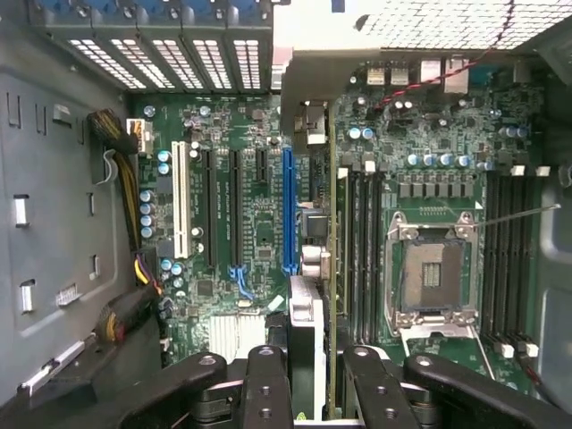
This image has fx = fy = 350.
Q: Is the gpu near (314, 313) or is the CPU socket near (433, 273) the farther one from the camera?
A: The CPU socket, it's more distant.
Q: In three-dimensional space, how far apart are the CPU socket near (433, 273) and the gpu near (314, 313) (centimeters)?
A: Straight line: 19.9 centimeters.
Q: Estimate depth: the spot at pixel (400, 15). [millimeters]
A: About 193 millimeters from the camera.
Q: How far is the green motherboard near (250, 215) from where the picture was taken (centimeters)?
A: 27.6 centimeters from the camera.
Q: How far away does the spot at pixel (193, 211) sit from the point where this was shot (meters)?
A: 0.273 meters, roughly.
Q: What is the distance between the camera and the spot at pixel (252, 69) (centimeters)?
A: Maybe 21.6 centimeters.
